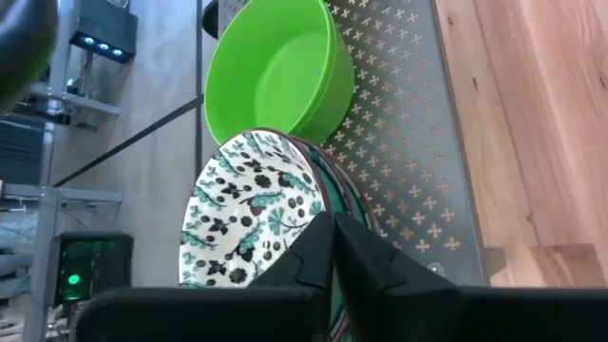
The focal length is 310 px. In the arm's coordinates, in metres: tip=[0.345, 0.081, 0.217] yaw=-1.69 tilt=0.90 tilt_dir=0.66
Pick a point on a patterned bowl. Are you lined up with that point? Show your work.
Patterned bowl: at (258, 199)
Going straight down, the gripper lands at: (427, 235)
Offset right in the image ≈ -0.081 m
Offset up in the image ≈ 0.023 m
Image right, in the arm's axes = (cos(yaw), sin(yaw)) = (cos(-1.69), sin(-1.69)) = (-0.119, -0.993)
Image up, in the arm's axes = (-sin(yaw), cos(yaw)) = (0.993, -0.119)
Move = offset right × image right + offset up × image up = -0.081 × (-0.119, -0.993) + 0.023 × (0.993, -0.119) = (0.032, 0.078) m
Goal = tip + move = (0.345, 0.081) + (0.032, 0.078) = (0.377, 0.159) m
Length of the move = √(0.032² + 0.078²) = 0.084 m
Lined up (within 0.02 m)? 0.084 ≥ 0.02, so no
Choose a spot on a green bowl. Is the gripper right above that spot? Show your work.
Green bowl: at (279, 88)
Going straight down, the gripper lands at: (427, 235)
Offset right in the image ≈ -0.104 m
Offset up in the image ≈ 0.123 m
Image right, in the arm's axes = (cos(yaw), sin(yaw)) = (cos(-1.69), sin(-1.69)) = (-0.119, -0.993)
Image up, in the arm's axes = (-sin(yaw), cos(yaw)) = (0.993, -0.119)
Move = offset right × image right + offset up × image up = -0.104 × (-0.119, -0.993) + 0.123 × (0.993, -0.119) = (0.135, 0.089) m
Goal = tip + move = (0.345, 0.081) + (0.135, 0.089) = (0.480, 0.170) m
Length of the move = √(0.135² + 0.089²) = 0.162 m
Lined up (within 0.02 m)? 0.162 ≥ 0.02, so no
